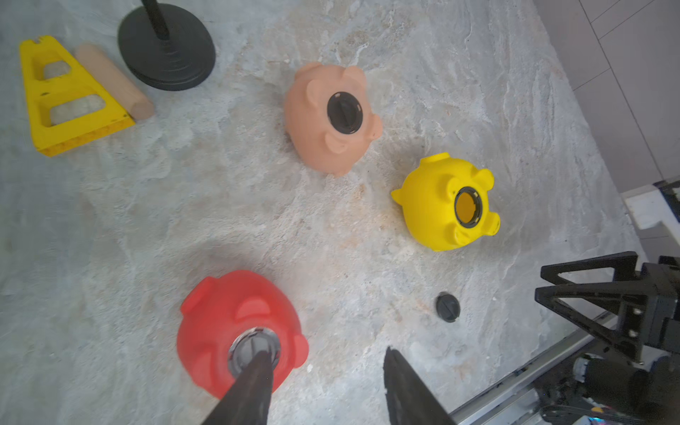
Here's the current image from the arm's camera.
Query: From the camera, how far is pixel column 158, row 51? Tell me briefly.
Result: Around 29.9 cm.
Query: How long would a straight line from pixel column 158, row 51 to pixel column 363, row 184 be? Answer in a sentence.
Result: I'd say 30.9 cm.
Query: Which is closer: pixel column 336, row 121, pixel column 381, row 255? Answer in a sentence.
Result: Pixel column 336, row 121 is in front.
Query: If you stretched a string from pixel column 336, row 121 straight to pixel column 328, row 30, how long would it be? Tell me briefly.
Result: approx 22.3 cm
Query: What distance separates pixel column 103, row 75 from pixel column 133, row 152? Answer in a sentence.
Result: My estimate is 8.5 cm.
